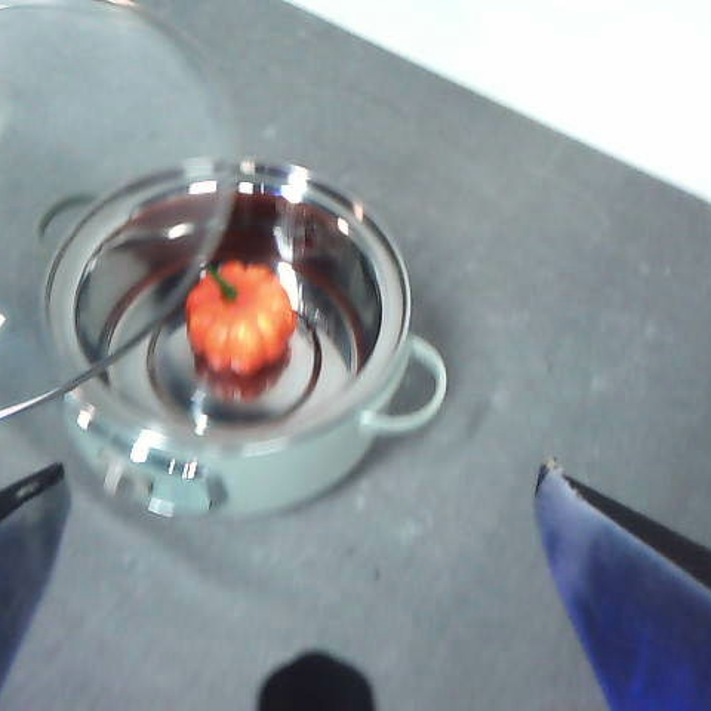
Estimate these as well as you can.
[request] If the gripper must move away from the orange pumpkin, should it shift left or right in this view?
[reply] right
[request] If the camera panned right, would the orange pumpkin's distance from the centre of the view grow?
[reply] yes
